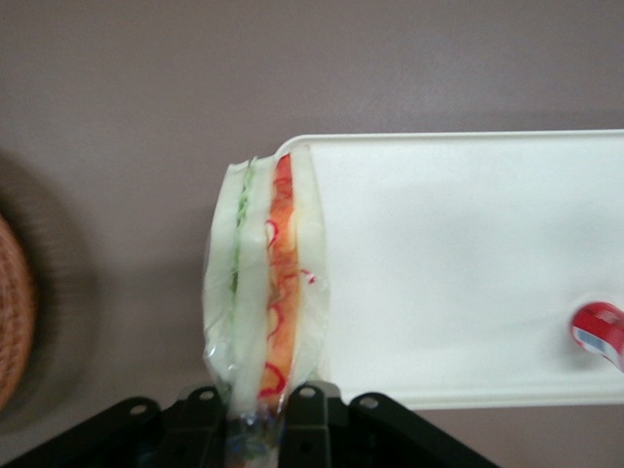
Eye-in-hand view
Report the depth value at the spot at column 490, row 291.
36.8cm.
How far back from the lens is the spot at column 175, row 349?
That's 37.6cm.
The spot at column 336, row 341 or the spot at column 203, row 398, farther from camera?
The spot at column 336, row 341, by depth.
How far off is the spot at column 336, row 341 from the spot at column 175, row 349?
Close to 16.2cm.
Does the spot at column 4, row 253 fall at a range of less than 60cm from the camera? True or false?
true
